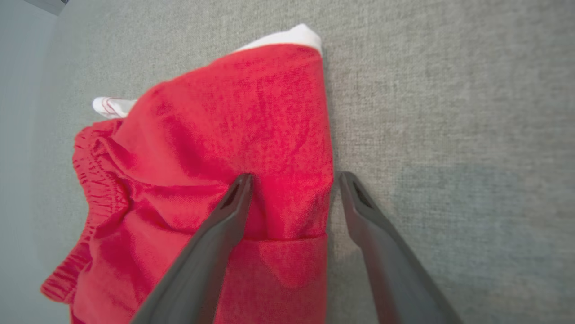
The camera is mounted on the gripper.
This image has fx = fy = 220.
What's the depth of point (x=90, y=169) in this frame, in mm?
123 millimetres
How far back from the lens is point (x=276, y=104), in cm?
9.9 centimetres
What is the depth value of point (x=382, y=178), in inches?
3.6 inches
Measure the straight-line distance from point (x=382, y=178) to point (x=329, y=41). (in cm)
6.9 centimetres
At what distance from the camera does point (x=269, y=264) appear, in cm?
9.5 centimetres
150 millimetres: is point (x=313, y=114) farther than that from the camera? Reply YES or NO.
NO
